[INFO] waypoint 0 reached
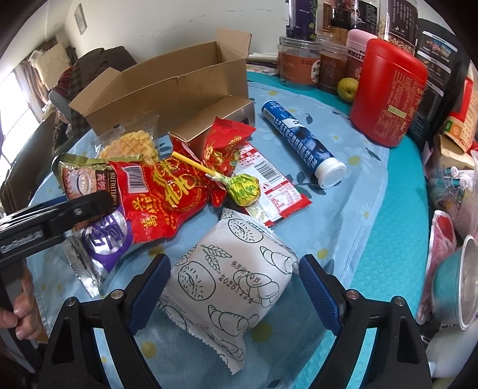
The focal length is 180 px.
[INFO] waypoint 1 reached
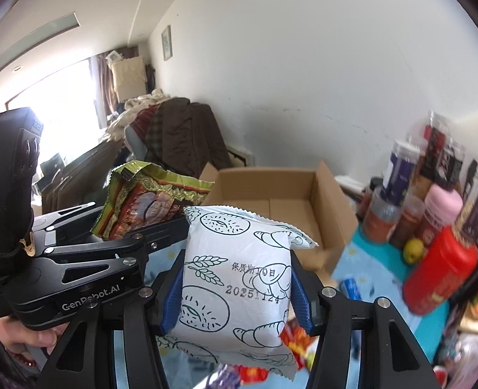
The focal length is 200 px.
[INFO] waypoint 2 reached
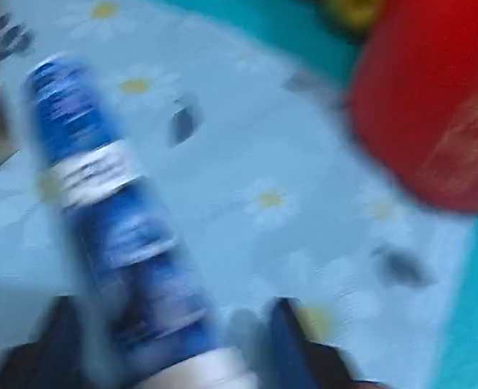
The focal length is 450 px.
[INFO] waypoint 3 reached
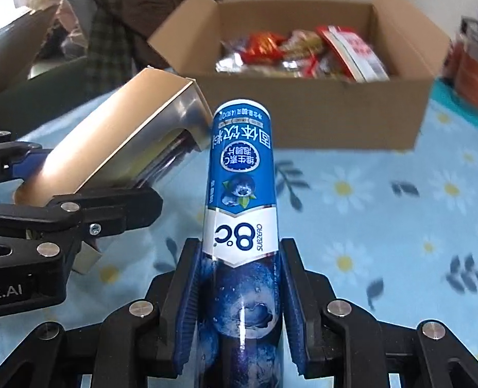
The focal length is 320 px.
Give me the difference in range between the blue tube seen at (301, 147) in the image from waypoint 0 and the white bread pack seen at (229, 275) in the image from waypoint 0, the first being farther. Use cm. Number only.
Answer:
7.2
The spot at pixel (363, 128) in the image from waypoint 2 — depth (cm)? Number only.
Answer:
18.8
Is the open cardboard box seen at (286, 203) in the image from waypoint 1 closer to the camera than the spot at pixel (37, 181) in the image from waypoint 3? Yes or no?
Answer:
no
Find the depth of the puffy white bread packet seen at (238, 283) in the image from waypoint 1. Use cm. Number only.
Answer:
8.1
